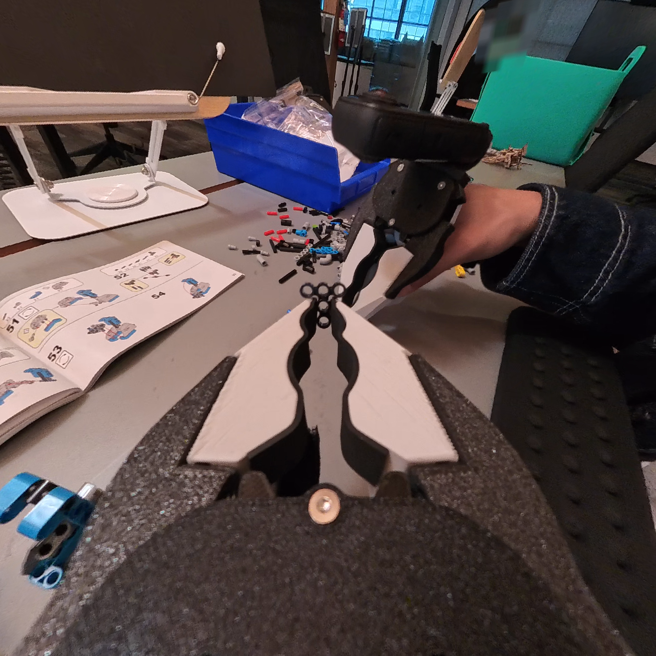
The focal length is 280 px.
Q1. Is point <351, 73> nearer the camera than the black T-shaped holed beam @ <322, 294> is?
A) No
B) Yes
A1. A

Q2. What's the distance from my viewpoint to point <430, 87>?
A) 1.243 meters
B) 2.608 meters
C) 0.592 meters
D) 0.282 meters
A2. B

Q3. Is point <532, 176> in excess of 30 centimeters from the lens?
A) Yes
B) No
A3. A

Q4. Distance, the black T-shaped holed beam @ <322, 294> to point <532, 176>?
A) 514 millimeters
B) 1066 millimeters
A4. B

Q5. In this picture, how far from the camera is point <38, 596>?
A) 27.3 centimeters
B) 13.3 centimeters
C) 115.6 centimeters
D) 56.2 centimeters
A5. B

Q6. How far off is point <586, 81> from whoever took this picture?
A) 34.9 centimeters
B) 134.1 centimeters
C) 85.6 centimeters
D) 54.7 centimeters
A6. C

